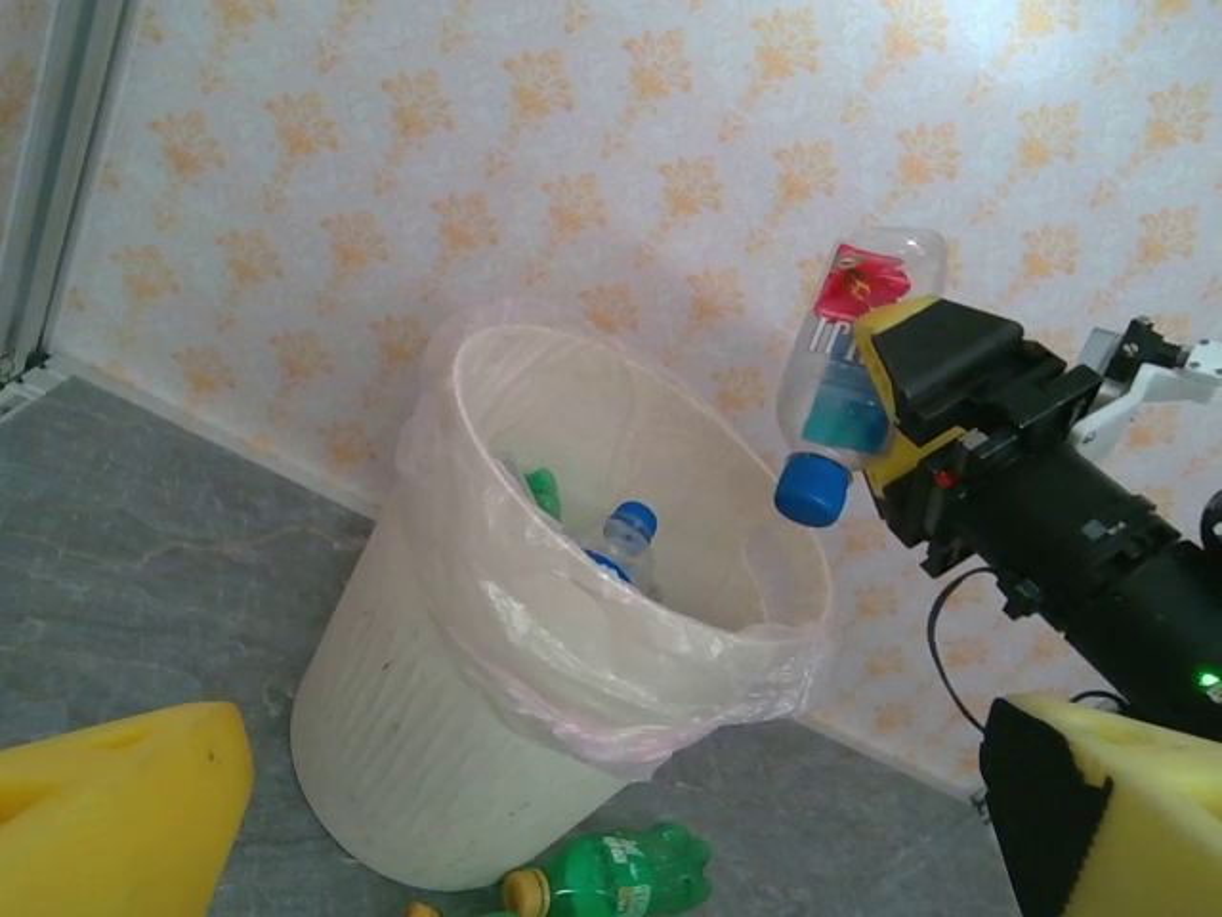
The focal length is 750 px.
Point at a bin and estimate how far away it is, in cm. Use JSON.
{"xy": [489, 688], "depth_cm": 36.9}
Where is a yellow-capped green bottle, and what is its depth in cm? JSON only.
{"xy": [617, 874], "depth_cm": 50.5}
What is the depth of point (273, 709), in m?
0.521
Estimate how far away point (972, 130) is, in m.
0.584
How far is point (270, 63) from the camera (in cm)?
56.4
